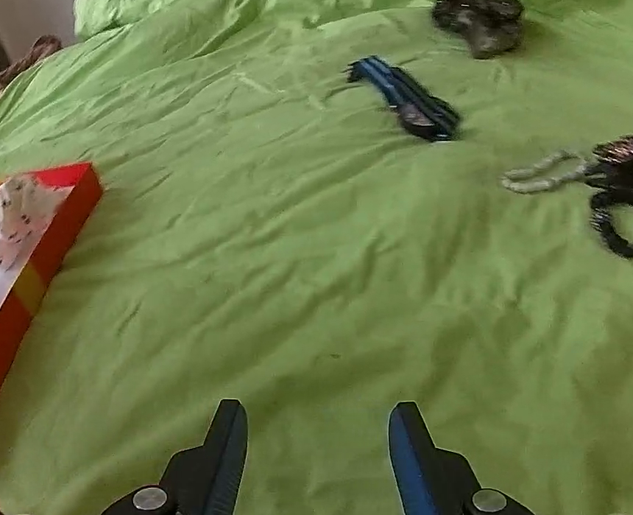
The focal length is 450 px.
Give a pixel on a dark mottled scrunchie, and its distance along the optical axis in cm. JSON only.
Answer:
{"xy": [479, 19], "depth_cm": 37.6}

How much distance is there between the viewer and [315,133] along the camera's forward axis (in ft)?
1.11

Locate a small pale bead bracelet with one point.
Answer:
(542, 169)

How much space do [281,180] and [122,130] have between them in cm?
22.4

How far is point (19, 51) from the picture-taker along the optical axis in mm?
1004

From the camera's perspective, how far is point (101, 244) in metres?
0.30

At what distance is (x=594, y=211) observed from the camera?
239 mm

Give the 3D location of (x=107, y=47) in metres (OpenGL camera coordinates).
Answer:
(-0.284, 0.293, -0.527)

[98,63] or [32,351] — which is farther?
[98,63]

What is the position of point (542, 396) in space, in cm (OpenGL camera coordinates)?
(9.7, -5.7, -17.0)

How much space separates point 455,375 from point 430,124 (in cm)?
19.9

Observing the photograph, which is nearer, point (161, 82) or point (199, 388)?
point (199, 388)

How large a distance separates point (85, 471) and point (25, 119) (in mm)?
553

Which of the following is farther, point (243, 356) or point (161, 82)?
point (161, 82)

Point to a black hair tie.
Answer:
[629,221]

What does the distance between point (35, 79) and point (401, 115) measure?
0.59 meters

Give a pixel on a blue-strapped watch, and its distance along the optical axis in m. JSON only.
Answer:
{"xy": [409, 103], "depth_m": 0.337}

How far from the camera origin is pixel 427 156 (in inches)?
11.61

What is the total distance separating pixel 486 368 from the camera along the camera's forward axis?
7.33 inches

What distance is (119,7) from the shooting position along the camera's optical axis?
61.0 cm

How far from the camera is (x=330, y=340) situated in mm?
210
